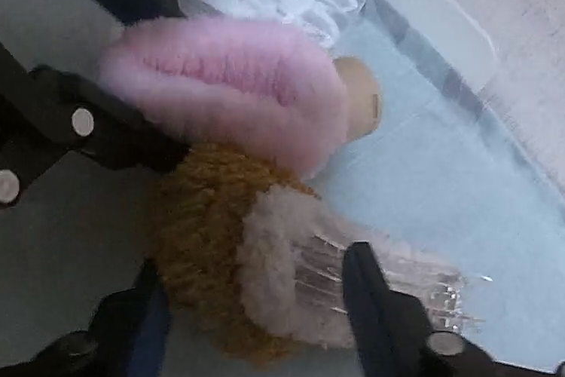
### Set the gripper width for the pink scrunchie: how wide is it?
3.6 centimeters

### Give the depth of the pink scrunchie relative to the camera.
12.1 centimeters

